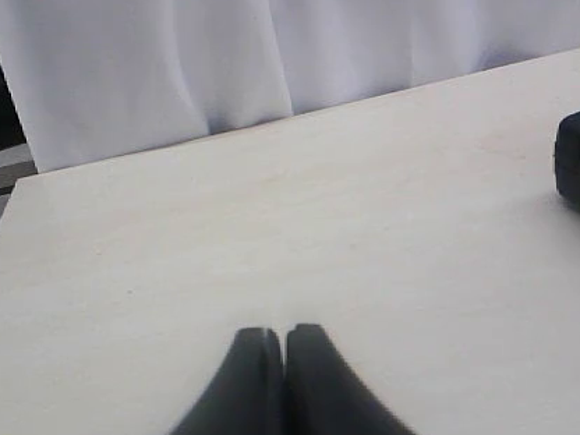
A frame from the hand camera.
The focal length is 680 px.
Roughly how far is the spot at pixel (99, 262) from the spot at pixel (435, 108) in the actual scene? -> 33.3 cm.
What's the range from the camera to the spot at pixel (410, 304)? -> 41.4 cm.
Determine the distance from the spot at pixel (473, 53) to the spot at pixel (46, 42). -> 40.5 cm.
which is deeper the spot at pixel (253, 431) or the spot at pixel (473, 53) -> The spot at pixel (473, 53).
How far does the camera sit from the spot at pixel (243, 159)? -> 62.2 cm.
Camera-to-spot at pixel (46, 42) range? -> 61.2 cm.
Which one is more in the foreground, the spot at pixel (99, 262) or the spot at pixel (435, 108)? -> The spot at pixel (99, 262).
